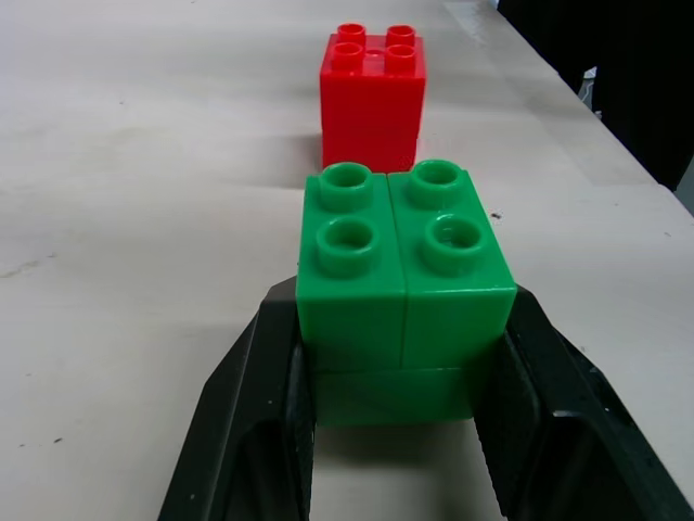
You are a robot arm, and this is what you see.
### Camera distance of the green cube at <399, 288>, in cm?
6.5 cm

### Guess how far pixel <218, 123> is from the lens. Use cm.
16.3 cm

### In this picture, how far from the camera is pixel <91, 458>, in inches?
3.2 in

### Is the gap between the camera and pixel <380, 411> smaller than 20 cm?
yes

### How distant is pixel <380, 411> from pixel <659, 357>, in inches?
2.7 in

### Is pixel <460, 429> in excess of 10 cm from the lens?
no

